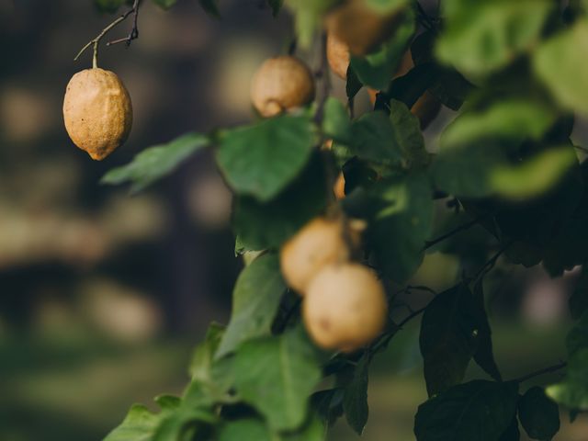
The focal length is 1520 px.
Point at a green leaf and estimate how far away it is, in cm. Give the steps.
Location: (448, 338)
Opposite edges: (438, 392), (457, 285)
Size in pixels = √((457 - 438)² + (392 - 285)²) = 109 px
Actual size ≈ 10.4 cm
Depth = focal length · actual size / size in pixels = 1520 · 10.4 / 109 = 145.0 cm
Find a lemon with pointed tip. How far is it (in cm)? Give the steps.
Location: (97, 112)
Opposite edges: (93, 68), (103, 158)
Size in pixels = √((103 - 93)² + (158 - 68)²) = 91 px
Actual size ≈ 8.4 cm
Depth = focal length · actual size / size in pixels = 1520 · 8.4 / 91 = 140.3 cm
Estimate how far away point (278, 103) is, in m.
1.335
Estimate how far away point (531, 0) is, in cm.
101.7
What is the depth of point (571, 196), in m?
1.340
